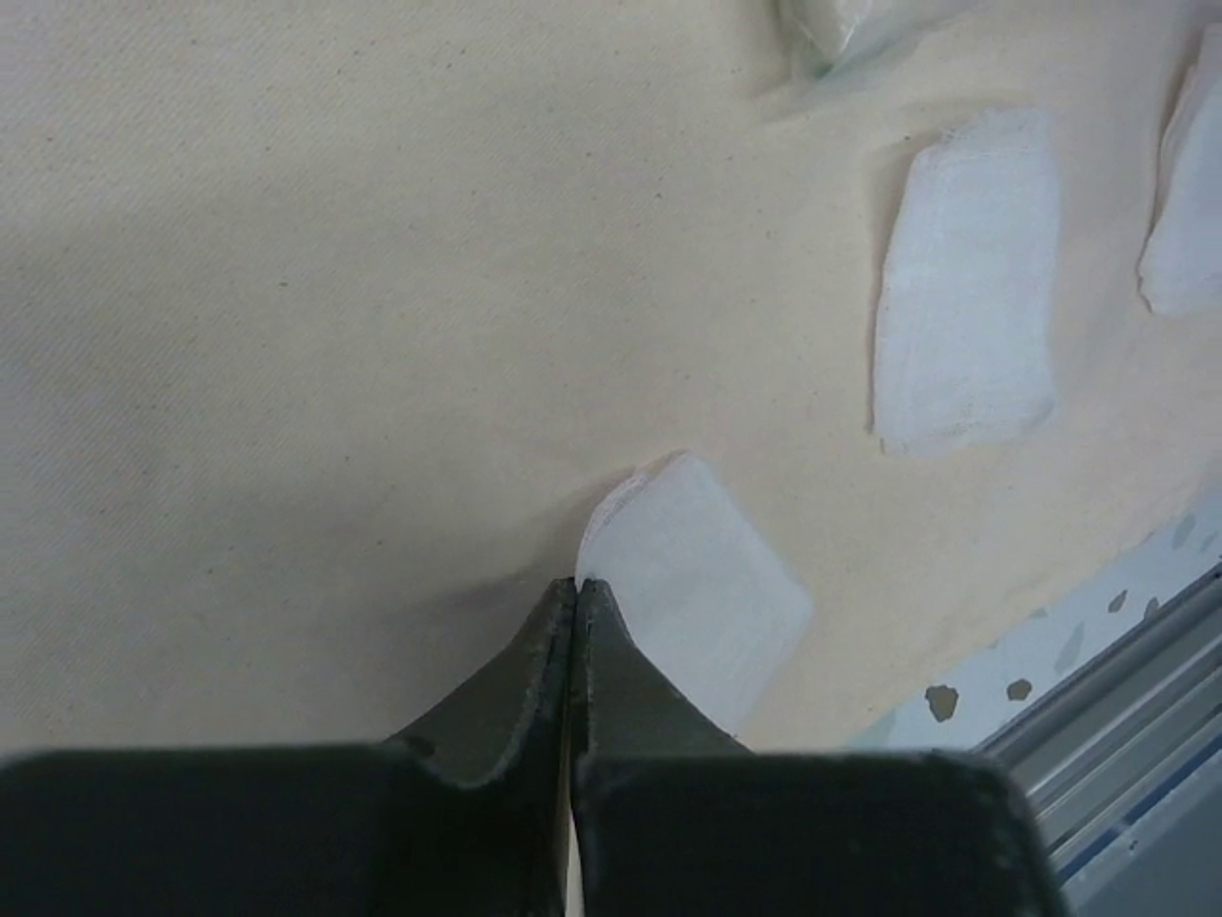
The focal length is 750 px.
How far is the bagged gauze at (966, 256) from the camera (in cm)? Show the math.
Actual size ≈ 7.8 cm
Edge pixels: (964, 444), (968, 124)
Size in pixels = √((968 − 964)² + (444 − 124)²) = 320 px
Depth = focal length × actual size ÷ size in pixels = 750 × 7.8 ÷ 320 = 18.3 cm
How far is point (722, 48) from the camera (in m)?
0.134
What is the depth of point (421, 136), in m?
0.117
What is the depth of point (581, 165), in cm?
12.9
